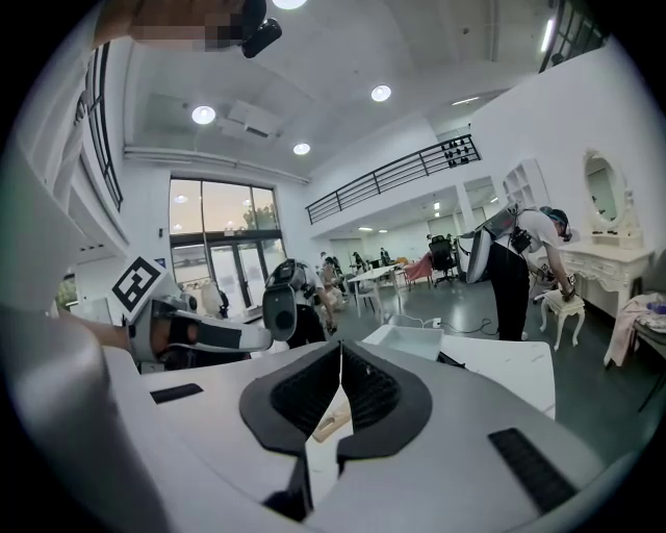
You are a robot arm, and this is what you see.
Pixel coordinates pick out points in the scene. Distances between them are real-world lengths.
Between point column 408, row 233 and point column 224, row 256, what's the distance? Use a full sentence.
The real-world distance between point column 408, row 233 and point column 224, row 256 is approximately 6.11 m.
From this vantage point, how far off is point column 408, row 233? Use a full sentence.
The z-distance from the camera to point column 408, row 233 is 5.59 m.
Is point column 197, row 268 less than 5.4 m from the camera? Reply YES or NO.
YES
